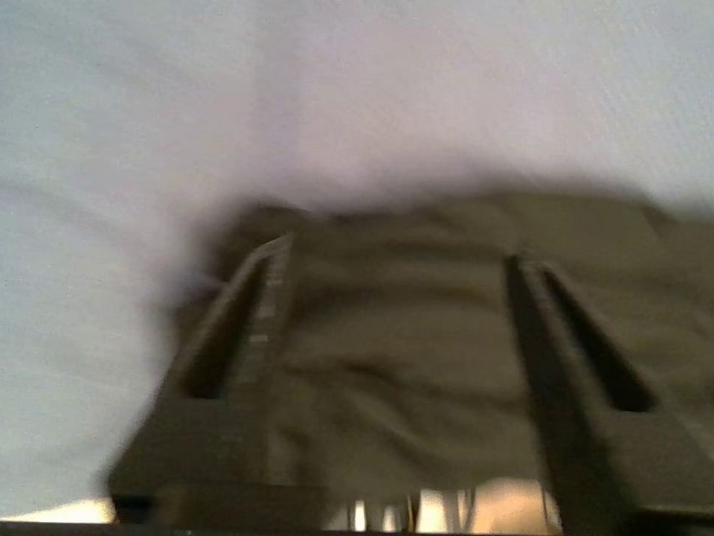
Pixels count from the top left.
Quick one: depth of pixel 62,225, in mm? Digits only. 204
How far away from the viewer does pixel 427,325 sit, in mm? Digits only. 268
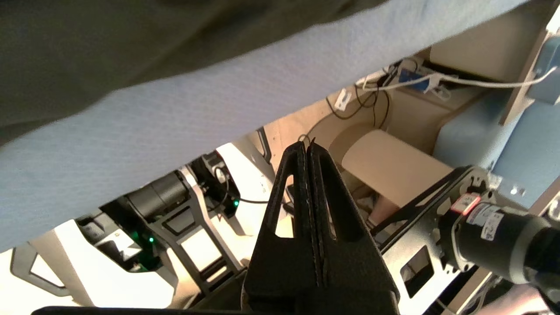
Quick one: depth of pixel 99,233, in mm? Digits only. 604
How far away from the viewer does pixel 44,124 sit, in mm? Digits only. 144
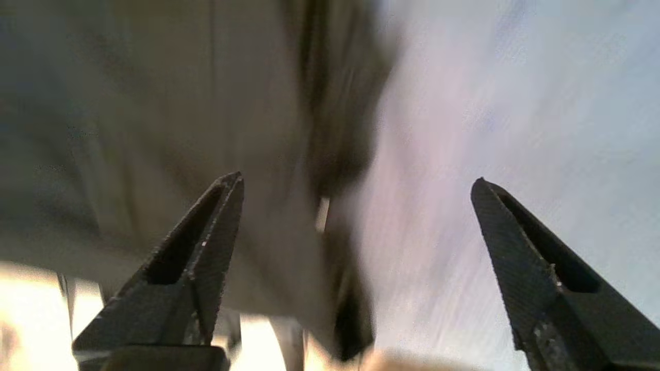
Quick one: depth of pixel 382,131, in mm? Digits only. 205
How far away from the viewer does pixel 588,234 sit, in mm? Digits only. 210
